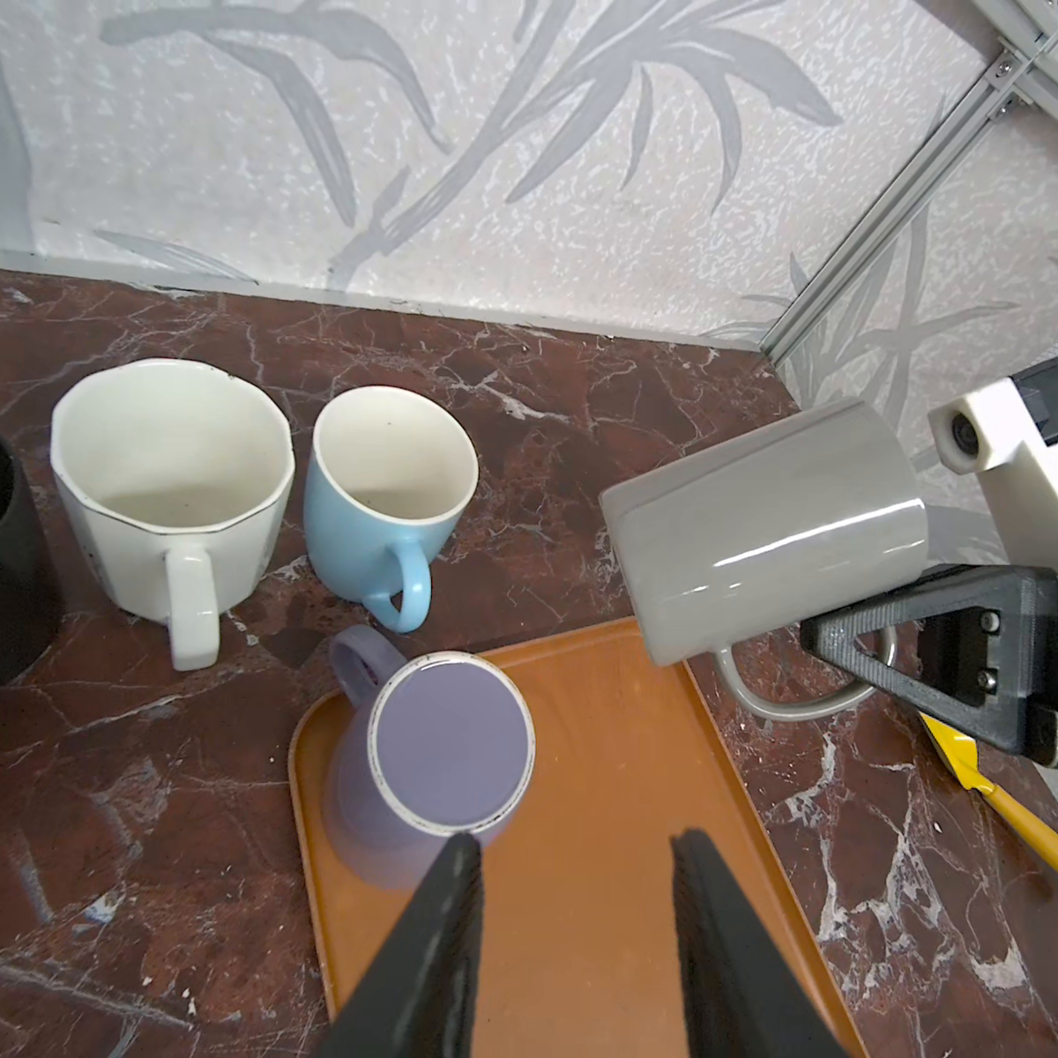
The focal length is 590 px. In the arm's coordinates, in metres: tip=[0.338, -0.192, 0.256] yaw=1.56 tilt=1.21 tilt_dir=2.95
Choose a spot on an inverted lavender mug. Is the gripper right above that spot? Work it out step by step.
Inverted lavender mug: at (439, 743)
Where the gripper would land: (329, 995)
Error right in the image ≈ 0.012 m
Error up in the image ≈ 0.075 m
Image right, in the arm's axes = (cos(yaw), sin(yaw)) = (cos(1.56), sin(1.56)) = (0.011, 1.000)
Image up, in the arm's axes = (-sin(yaw), cos(yaw)) = (-1.000, 0.011)
Move = error right · image right + error up · image up = 0.012 · (0.011, 1.000) + 0.075 · (-1.000, 0.011) = (-0.075, 0.013) m
Goal = tip + move = (0.338, -0.192) + (-0.075, 0.013) = (0.263, -0.179) m
Length of the move = √((-0.075)² + 0.013²) = 0.076 m
Lined up (within 0.02 m)? 0.076 ≥ 0.02, so no
